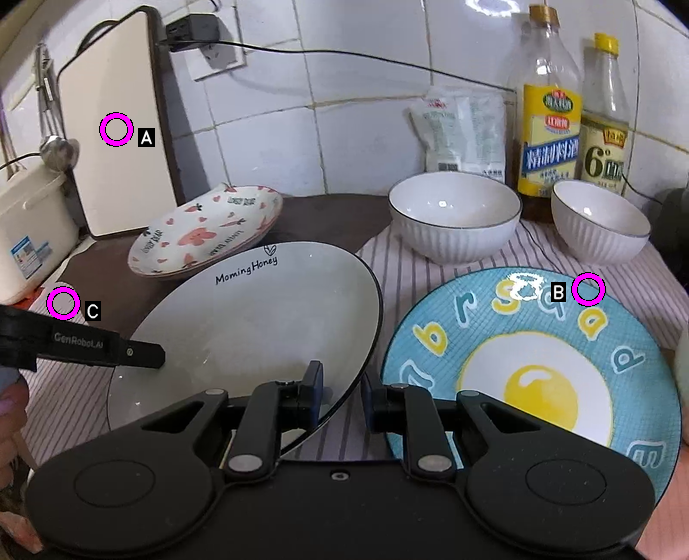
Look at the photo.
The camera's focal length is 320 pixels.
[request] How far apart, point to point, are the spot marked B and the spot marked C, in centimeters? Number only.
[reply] 58.6
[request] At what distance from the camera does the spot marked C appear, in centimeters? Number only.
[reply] 32.5
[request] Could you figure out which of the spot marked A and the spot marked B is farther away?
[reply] spot marked A
